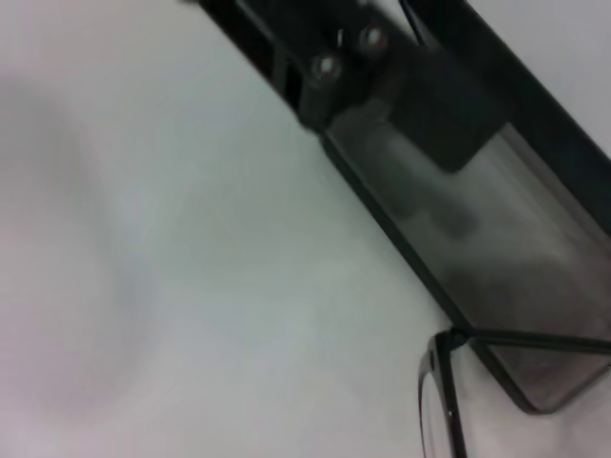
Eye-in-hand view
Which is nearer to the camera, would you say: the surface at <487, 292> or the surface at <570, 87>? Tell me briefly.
The surface at <487, 292> sits closer.
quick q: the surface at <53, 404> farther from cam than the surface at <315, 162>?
No.
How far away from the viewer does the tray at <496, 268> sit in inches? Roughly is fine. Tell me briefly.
It's 10 in away.
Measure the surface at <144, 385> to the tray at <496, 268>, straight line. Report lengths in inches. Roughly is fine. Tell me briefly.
6 in
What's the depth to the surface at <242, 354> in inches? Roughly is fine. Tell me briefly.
Close to 10 in.
